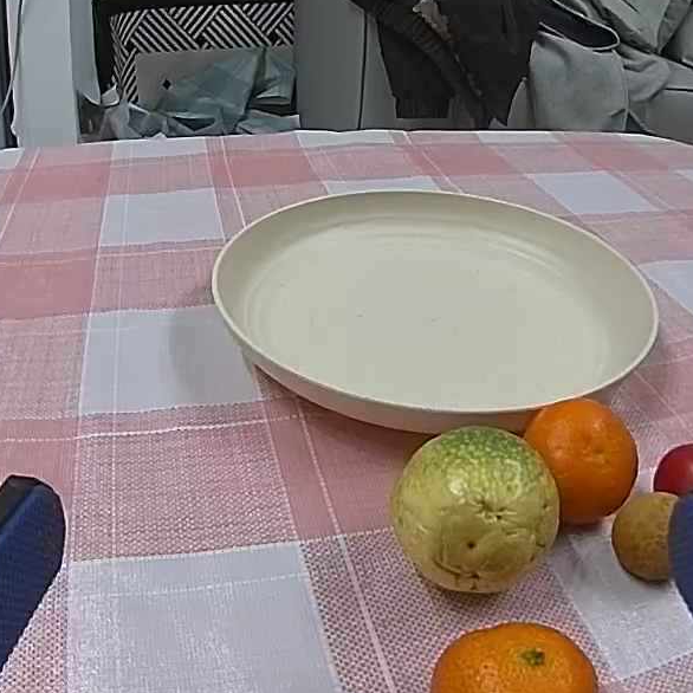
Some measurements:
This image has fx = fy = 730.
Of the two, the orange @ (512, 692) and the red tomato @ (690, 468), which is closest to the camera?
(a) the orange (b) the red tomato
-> a
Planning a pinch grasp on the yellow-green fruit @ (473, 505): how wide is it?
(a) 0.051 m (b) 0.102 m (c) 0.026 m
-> a
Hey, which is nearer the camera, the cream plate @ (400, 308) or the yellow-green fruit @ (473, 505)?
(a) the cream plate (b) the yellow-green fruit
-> b
